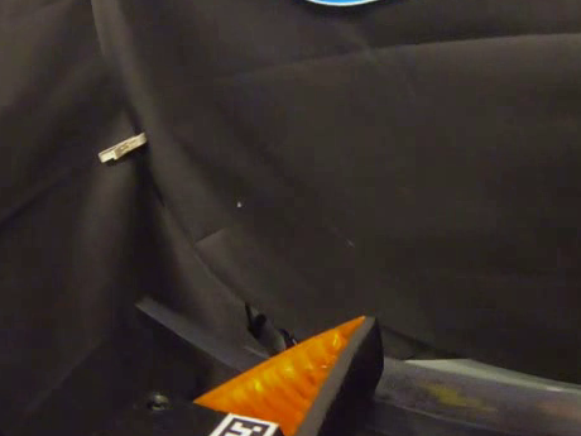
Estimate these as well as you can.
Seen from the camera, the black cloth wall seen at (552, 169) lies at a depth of 37.5 centimetres.
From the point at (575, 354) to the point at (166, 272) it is 90.2 centimetres.
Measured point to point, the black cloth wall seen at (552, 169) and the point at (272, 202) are 50.0 centimetres apart.
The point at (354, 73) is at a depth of 47.3 centimetres.
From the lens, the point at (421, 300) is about 68.4 centimetres away.
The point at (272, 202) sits 76.5 centimetres from the camera.
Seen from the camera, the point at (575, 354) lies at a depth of 54.9 centimetres.
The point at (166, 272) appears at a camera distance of 99.8 centimetres.
